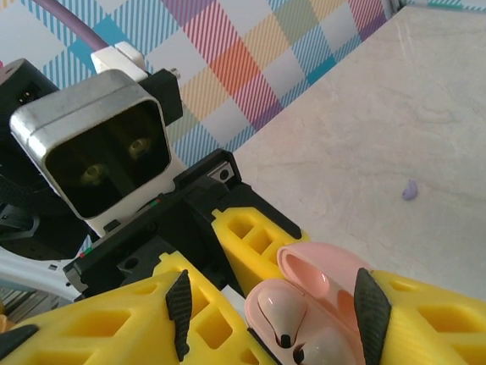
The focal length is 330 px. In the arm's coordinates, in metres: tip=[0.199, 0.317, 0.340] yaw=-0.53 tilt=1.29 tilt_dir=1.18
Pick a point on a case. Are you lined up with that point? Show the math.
Case: at (309, 323)
Spot straight below the gripper: (303, 316)
Error right in the picture: about 0.001 m
Error up in the picture: about -0.002 m
Picture right, in the arm's axes = (cos(yaw), sin(yaw)) = (cos(-0.53), sin(-0.53)) = (0.863, -0.506)
Picture up, in the arm's axes = (-sin(yaw), cos(yaw)) = (0.506, 0.863)
Move = error right * picture right + error up * picture up = 0.001 * (0.863, -0.506) + (-0.002) * (0.506, 0.863) = (0.000, -0.002) m
Target = tip + move = (0.199, 0.317) + (0.000, -0.002) = (0.199, 0.315) m
Distance to move = sqrt(0.000^2 + (-0.002)^2) = 0.002 m
Lined up (within 0.02 m)? 0.002 < 0.02, so yes
